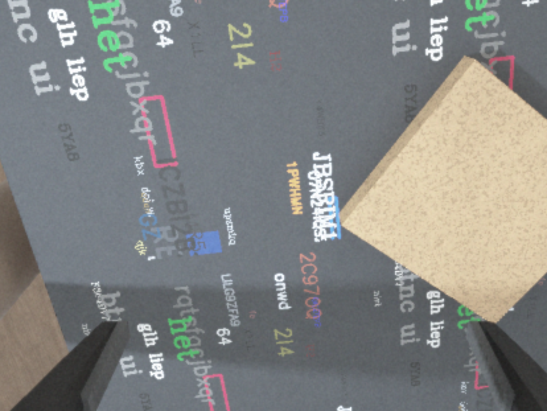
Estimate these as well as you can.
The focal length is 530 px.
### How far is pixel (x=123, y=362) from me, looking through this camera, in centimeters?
47.3 centimeters

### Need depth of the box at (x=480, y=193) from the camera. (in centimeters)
38.6 centimeters

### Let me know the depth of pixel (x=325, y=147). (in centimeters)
39.8 centimeters

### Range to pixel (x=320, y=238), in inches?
16.8 inches

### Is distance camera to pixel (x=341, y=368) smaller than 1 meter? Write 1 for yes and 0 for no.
1

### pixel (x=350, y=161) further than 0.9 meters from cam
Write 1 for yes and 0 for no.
0

